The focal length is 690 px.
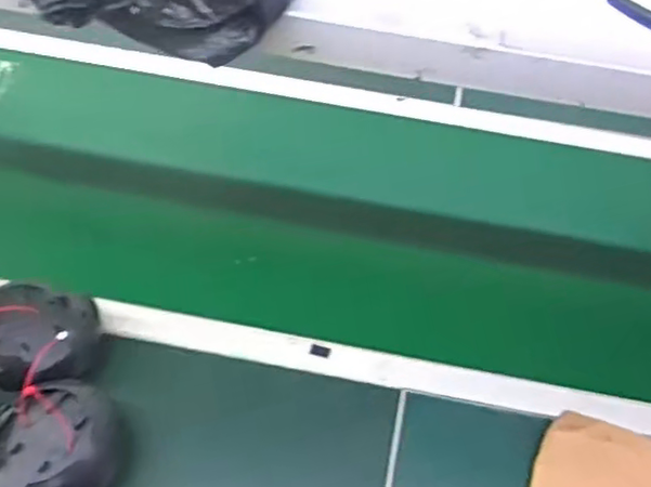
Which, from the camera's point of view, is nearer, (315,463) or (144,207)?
(315,463)

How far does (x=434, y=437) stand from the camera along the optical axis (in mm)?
771

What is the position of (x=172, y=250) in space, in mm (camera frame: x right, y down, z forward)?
(-265, 11, 1232)

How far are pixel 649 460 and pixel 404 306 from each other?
0.487 m

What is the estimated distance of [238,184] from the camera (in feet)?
3.864

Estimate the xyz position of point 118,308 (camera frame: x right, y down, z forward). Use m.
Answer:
(-0.245, 0.077, 0.849)

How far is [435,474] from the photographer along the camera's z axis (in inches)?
29.64

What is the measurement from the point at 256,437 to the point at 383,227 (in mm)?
393

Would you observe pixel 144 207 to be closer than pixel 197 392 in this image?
No

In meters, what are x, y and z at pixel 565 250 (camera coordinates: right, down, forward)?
(0.408, 0.012, 1.143)

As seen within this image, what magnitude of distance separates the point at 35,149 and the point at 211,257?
34.6 centimetres

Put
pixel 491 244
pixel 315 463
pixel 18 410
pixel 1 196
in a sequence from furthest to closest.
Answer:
pixel 1 196
pixel 491 244
pixel 315 463
pixel 18 410

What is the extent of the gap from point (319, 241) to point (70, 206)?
0.439 metres

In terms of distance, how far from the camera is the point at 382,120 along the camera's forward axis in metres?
1.113

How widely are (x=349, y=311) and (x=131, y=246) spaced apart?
1.314 ft

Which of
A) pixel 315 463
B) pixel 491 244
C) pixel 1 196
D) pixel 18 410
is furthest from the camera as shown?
pixel 1 196

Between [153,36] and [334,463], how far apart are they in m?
0.559

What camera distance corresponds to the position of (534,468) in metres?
0.744

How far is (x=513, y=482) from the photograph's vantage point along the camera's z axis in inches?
29.31

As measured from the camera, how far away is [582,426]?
0.741 m

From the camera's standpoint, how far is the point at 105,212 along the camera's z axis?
4.037 feet

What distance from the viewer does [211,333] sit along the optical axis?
2.808 ft

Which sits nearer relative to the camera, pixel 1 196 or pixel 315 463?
pixel 315 463
